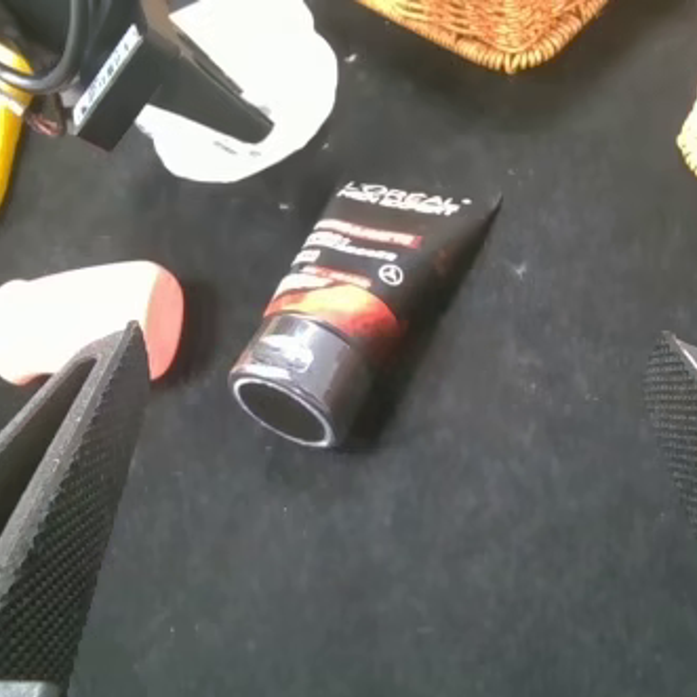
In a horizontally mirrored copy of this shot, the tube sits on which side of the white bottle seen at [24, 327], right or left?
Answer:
Left
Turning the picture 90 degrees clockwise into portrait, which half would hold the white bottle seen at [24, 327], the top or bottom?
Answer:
Top
